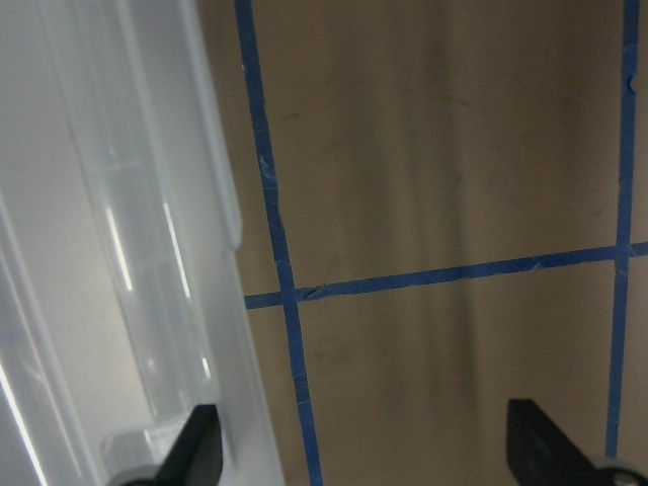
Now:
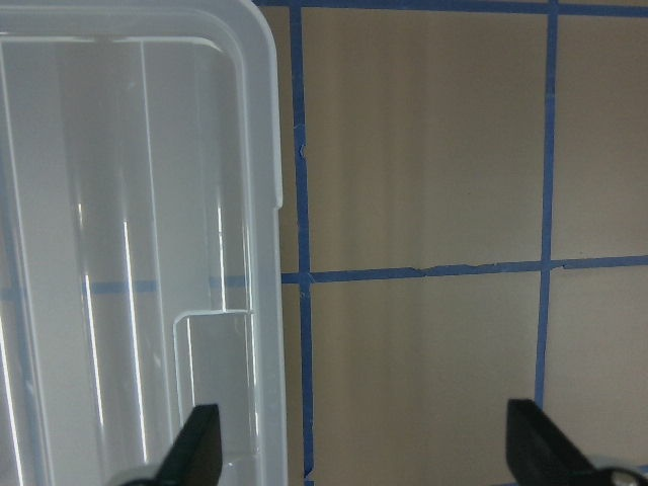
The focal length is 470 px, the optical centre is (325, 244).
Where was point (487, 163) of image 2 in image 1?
out of view
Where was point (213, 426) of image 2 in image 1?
on the gripper
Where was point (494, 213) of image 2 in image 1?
out of view
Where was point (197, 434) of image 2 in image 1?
on the gripper
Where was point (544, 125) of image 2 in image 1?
out of view
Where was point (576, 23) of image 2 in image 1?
out of view
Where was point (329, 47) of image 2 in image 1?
out of view
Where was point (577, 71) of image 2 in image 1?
out of view
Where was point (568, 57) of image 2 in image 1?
out of view
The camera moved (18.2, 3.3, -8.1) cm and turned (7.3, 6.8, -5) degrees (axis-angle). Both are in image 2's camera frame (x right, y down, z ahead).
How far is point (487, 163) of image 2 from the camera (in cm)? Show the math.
Same point in image 1: out of view, so can't triangulate
Depth ~ 43.1 cm
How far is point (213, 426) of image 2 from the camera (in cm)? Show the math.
Same point in image 1: it moves with the camera, so can't triangulate
Depth ~ 13.6 cm
